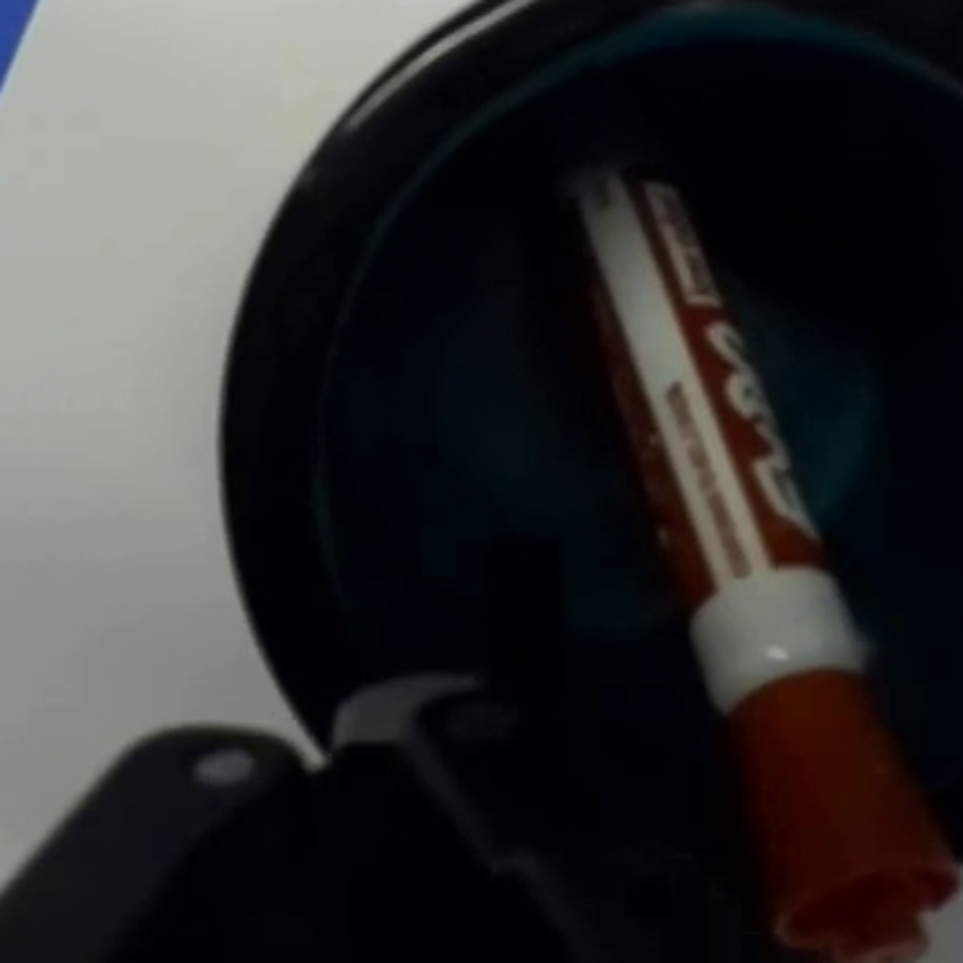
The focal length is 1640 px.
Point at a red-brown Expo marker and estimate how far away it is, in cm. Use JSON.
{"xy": [843, 834], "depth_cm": 15.6}
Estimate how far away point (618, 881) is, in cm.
9.8
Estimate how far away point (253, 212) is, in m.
0.241
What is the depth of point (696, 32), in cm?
15.7
